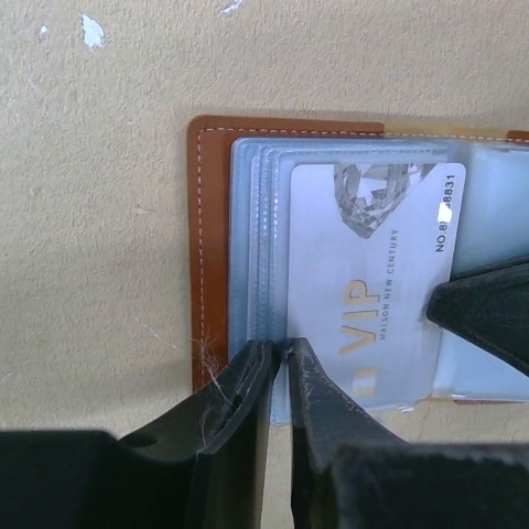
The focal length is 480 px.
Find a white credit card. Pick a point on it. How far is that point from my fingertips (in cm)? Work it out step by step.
Where the fingertips would meet: pixel (278, 349), depth ≈ 14.8 cm
White credit card: pixel (373, 209), depth ≈ 14.1 cm
Ahead = object depth - fingertip depth = 14.1 - 14.8 = -0.7 cm
Right of the fingertips ≈ 2.8 cm
Down from the fingertips ≈ -4.3 cm
Distance = sqrt(ahead^2 + right^2 + down^2) = sqrt((-0.7)^2 + 2.8^2 + (-4.3)^2) = 5.2 cm
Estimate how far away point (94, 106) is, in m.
0.123
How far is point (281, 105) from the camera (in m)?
0.138
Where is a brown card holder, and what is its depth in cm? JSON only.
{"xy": [213, 132], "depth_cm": 13.3}
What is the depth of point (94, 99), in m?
0.123
